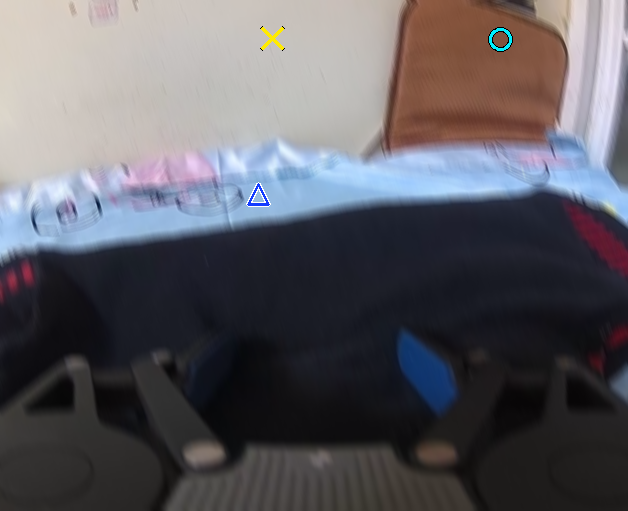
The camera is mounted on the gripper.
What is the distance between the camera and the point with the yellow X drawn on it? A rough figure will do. around 41 centimeters
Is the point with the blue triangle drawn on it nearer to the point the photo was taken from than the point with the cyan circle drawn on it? yes
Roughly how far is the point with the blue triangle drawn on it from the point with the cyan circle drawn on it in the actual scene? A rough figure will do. around 42 centimeters
